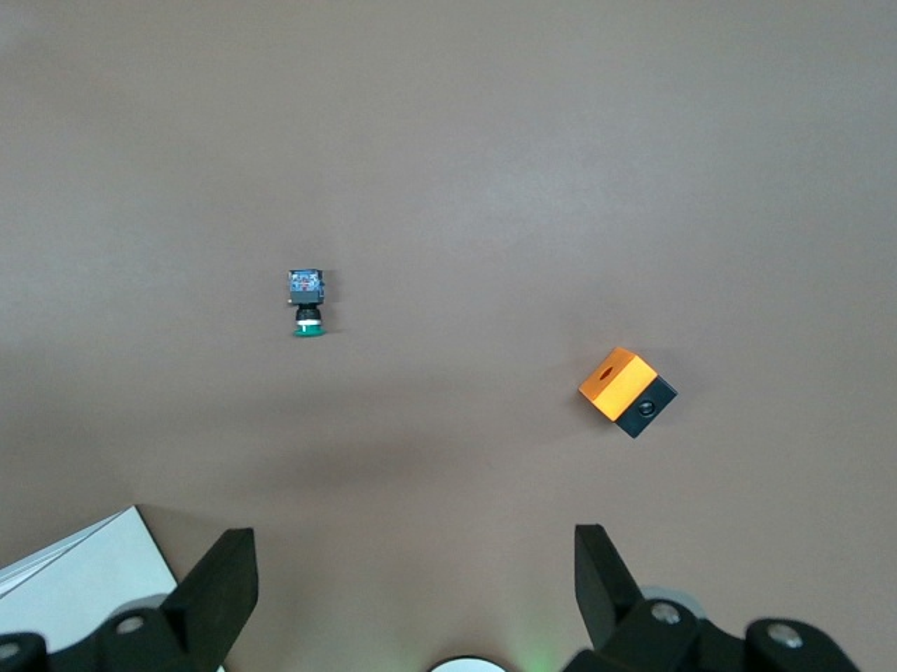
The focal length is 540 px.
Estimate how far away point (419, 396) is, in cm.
67.8
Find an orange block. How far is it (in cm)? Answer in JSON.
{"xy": [624, 374], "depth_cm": 59.4}
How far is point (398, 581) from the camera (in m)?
0.709
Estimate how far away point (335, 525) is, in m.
0.700
